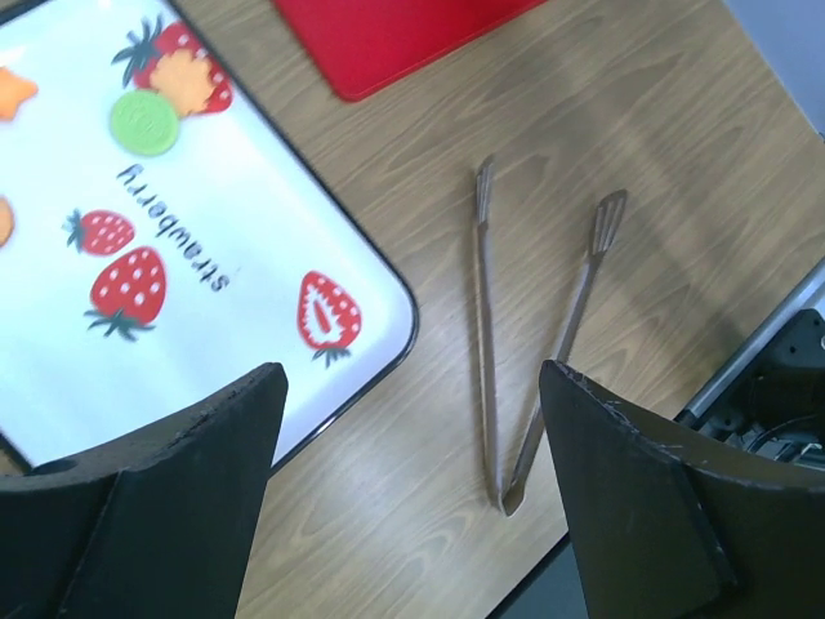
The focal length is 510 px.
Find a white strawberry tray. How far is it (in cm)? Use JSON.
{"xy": [170, 271], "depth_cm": 35.1}
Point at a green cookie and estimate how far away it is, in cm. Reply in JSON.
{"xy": [145, 119], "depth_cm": 34.6}
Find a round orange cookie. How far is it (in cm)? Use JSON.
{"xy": [7, 218], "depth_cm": 32.8}
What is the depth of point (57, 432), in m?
0.32
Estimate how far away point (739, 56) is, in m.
0.49
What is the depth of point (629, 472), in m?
0.09
